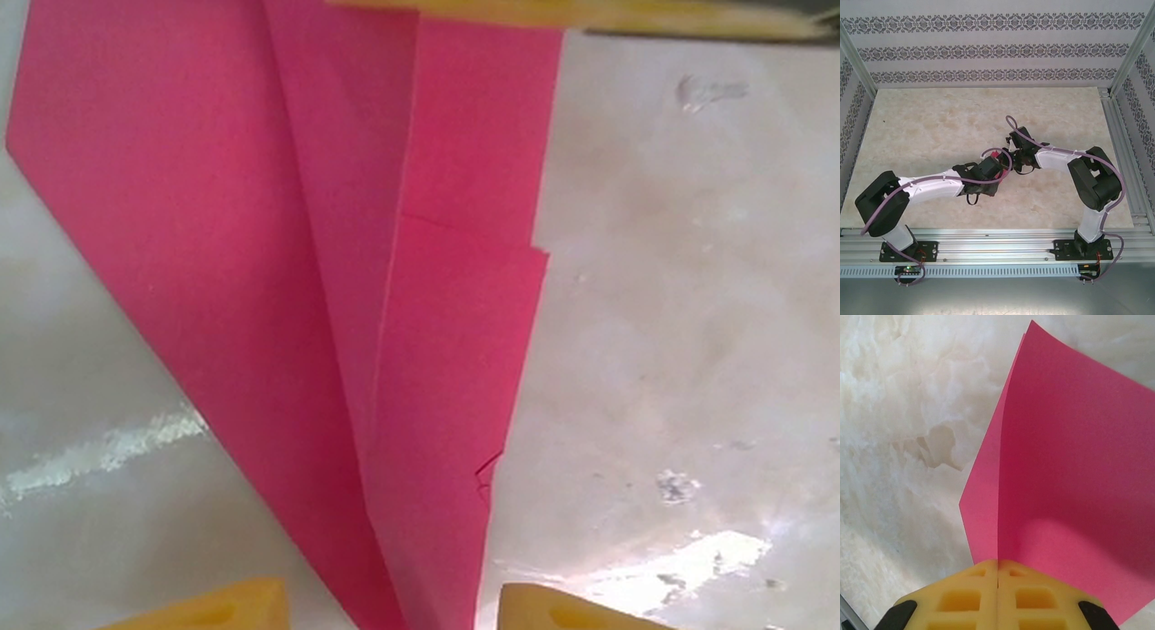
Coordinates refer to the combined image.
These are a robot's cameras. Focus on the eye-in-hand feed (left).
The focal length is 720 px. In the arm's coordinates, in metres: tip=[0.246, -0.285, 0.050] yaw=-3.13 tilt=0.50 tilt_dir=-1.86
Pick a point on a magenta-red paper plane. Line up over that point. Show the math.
Magenta-red paper plane: pixel (366, 276)
Where the gripper would land: (360, 542)
Offset right in the image ≈ 0.001 m
Offset up in the image ≈ 0.049 m
Image right, in the arm's axes = (cos(yaw), sin(yaw)) = (cos(-3.13), sin(-3.13)) = (-1.000, -0.012)
Image up, in the arm's axes = (-sin(yaw), cos(yaw)) = (0.012, -1.000)
Move = offset right * image right + offset up * image up = 0.001 * (-1.000, -0.012) + 0.049 * (0.012, -1.000) = (0.000, -0.049) m
Target = tip + move = (0.246, -0.285) + (0.000, -0.049) = (0.246, -0.334) m
Distance to move = sqrt(0.000^2 + (-0.049)^2) = 0.049 m
Lined up before moving (within 0.02 m)? 0.049 >= 0.02, so no
